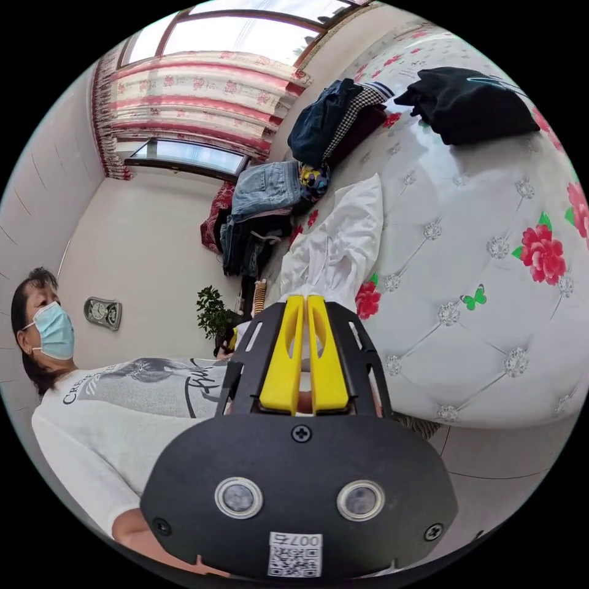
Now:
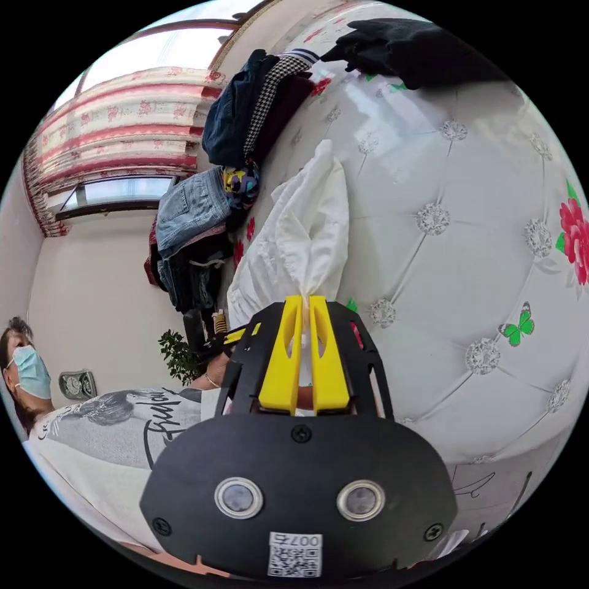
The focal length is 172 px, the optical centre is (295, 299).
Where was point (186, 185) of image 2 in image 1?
[267, 169]
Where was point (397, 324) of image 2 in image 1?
[399, 289]
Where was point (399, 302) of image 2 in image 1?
[403, 276]
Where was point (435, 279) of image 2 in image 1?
[426, 265]
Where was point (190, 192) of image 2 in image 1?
[269, 175]
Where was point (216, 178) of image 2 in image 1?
[293, 170]
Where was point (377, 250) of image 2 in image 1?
[397, 245]
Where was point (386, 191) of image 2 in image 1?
[411, 211]
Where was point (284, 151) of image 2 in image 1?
[354, 165]
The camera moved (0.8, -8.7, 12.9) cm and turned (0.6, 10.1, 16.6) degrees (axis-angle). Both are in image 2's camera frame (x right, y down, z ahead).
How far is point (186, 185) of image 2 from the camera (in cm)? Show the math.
Match in image 1: (267, 169)
Lens distortion: too large to triangulate
Depth by eye ≈ 51.5 cm
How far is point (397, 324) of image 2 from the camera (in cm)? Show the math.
Match in image 1: (399, 289)
Lens distortion: too large to triangulate
Depth by eye ≈ 17.3 cm
